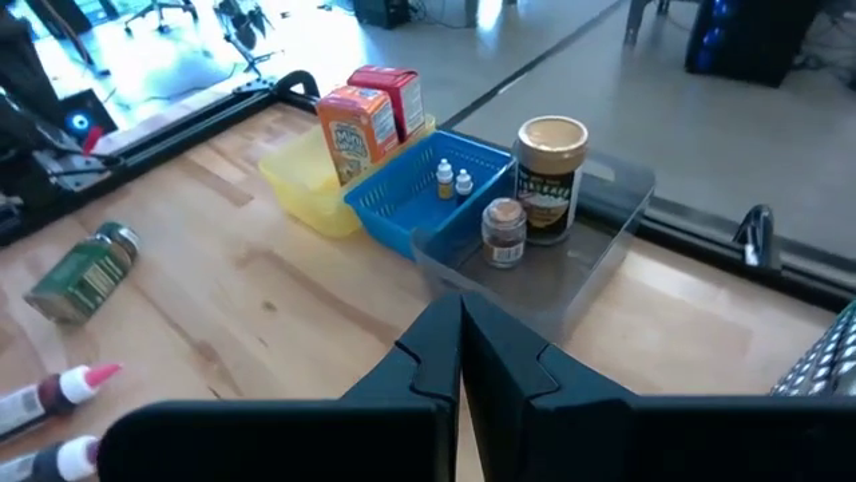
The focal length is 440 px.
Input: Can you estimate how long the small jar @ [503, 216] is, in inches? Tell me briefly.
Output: Roughly 2.6 inches.
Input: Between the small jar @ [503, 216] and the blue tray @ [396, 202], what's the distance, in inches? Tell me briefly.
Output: Best guess: 5.9 inches.
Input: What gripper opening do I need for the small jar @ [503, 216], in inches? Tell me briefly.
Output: Close to 1.5 inches.
